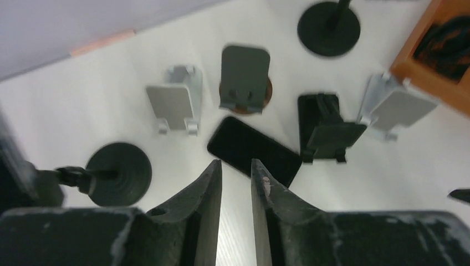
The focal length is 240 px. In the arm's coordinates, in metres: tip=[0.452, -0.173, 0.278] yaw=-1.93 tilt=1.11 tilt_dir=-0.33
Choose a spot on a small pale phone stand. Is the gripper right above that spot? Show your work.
Small pale phone stand: at (175, 97)
Going straight down, the gripper lands at: (243, 179)
Offset right in the picture ≈ -0.096 m
Offset up in the picture ≈ 0.113 m
Picture right, in the arm's axes = (cos(yaw), sin(yaw)) = (cos(-1.93), sin(-1.93)) = (-0.352, -0.936)
Picture up, in the arm's axes = (-sin(yaw), cos(yaw)) = (0.936, -0.352)
Move = offset right × picture right + offset up × picture up = -0.096 × (-0.352, -0.936) + 0.113 × (0.936, -0.352) = (0.140, 0.050) m
Target = tip + move = (0.452, -0.173) + (0.140, 0.050) = (0.592, -0.123) m
Distance to move = √(0.140² + 0.050²) = 0.149 m
Lined up (within 0.02 m)? 0.149 ≥ 0.02, so no
